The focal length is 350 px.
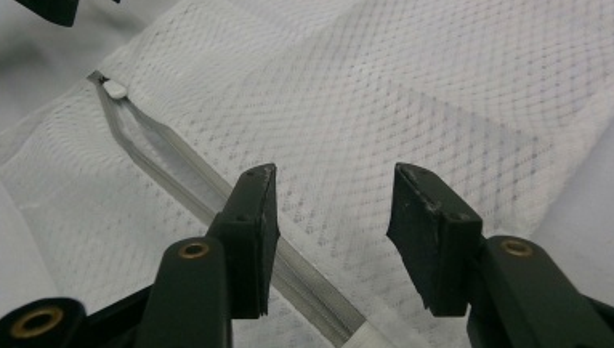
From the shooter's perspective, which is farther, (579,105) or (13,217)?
(13,217)

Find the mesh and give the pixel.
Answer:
(425, 109)

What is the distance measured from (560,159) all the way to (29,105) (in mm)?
335

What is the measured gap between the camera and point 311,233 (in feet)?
0.494

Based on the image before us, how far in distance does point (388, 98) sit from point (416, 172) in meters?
0.095

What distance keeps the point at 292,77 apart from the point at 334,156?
6.0 cm

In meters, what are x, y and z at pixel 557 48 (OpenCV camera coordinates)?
(0.127, -0.064, 0.174)

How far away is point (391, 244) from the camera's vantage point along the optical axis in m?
0.143

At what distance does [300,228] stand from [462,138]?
0.280 ft

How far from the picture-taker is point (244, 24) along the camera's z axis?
0.817 ft

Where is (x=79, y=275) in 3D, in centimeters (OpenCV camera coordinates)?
(-11.3, 5.0, 17.4)

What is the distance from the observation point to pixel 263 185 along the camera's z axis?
93 mm

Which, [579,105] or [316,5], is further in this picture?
[316,5]

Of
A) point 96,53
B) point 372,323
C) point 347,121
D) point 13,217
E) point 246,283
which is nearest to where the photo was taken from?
point 246,283

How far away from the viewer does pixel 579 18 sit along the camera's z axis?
181 millimetres

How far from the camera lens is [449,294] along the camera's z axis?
0.077 meters

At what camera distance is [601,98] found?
15.3 cm

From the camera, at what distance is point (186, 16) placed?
0.875 feet
